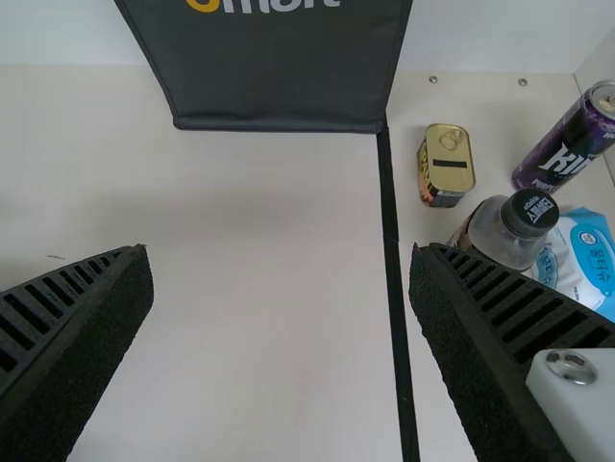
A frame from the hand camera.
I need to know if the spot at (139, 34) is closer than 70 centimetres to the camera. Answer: yes
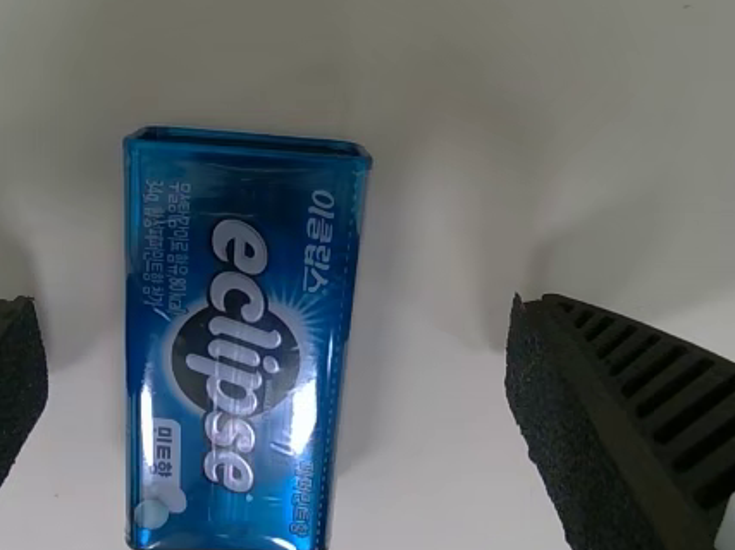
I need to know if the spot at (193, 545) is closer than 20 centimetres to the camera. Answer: yes
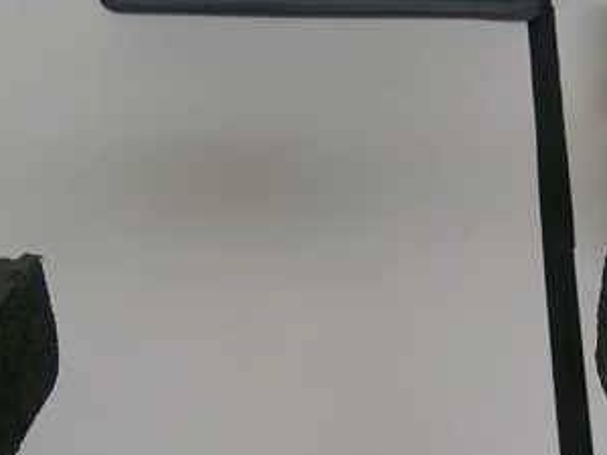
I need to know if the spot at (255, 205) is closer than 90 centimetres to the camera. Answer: yes
